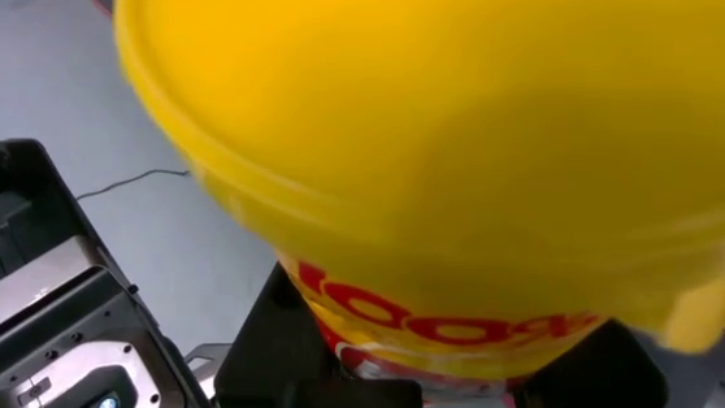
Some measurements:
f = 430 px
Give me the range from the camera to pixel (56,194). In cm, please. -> Approximately 48.3 centimeters
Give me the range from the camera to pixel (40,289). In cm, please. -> Approximately 42.3 centimeters
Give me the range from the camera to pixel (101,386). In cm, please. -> Approximately 38.6 centimeters
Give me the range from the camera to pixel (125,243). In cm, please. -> Approximately 141.5 centimeters
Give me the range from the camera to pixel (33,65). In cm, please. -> Approximately 185.7 centimeters
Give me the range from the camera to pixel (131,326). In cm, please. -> Approximately 41.3 centimeters
